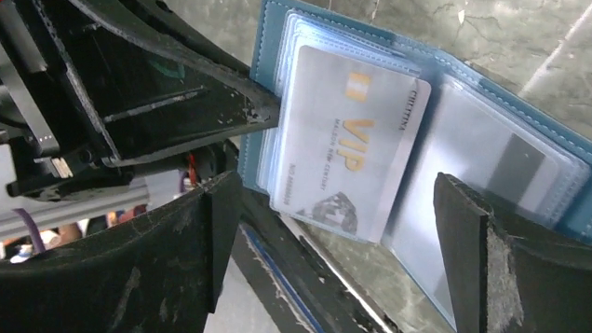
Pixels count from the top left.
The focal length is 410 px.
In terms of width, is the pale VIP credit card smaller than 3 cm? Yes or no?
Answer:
no
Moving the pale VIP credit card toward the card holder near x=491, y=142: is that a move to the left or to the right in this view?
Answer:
right
